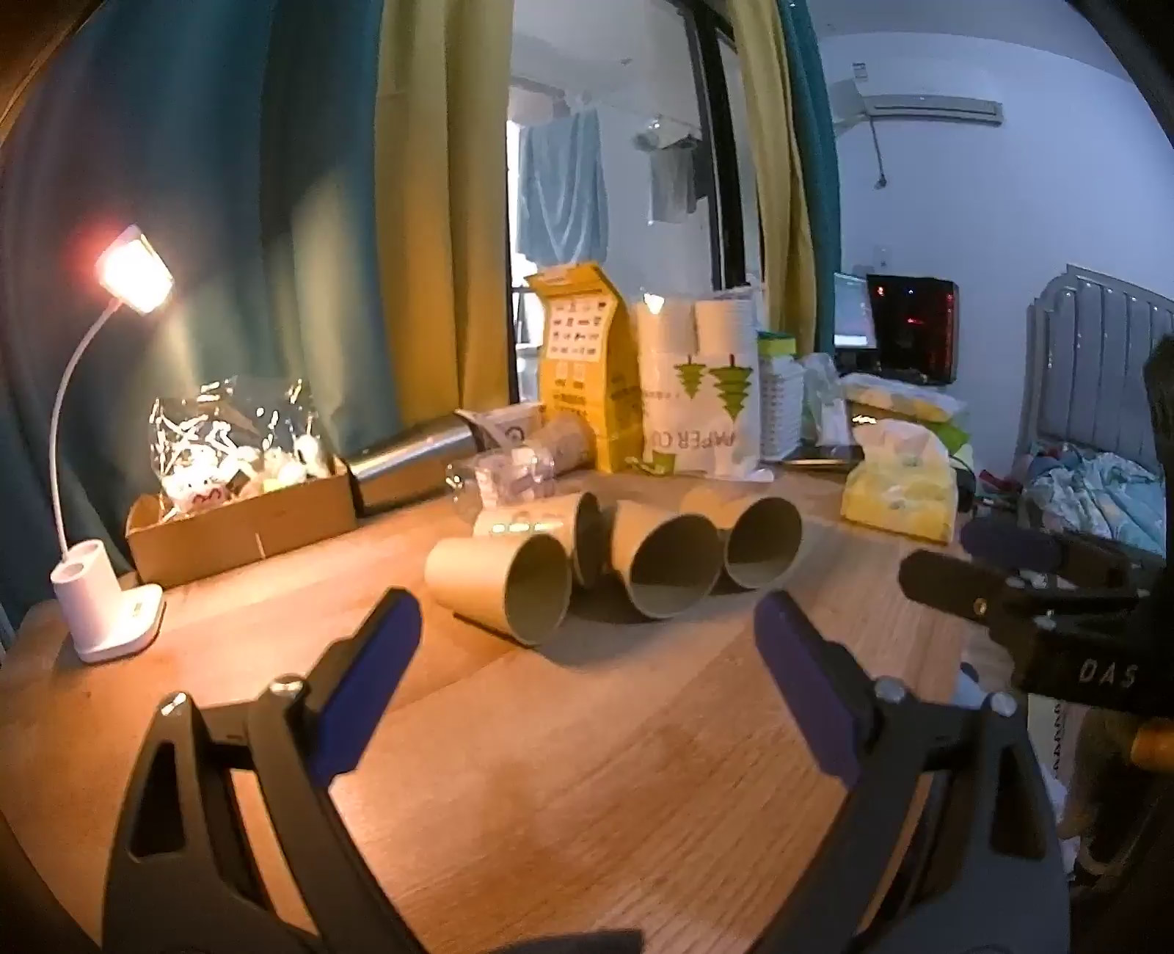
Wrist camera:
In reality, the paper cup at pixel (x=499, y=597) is 6cm wide.
